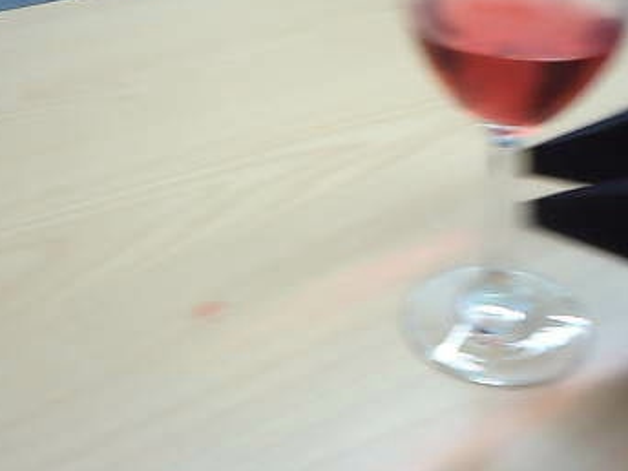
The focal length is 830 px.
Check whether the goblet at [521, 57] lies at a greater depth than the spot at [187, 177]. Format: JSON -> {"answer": false}
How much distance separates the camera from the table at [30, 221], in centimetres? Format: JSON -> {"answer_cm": 42.7}
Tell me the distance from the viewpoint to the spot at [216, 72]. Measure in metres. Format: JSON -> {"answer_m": 0.579}
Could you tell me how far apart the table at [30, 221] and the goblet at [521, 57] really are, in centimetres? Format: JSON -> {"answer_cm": 28.5}
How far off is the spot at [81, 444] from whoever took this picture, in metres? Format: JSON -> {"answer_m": 0.304}
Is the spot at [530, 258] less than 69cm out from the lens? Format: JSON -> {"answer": true}
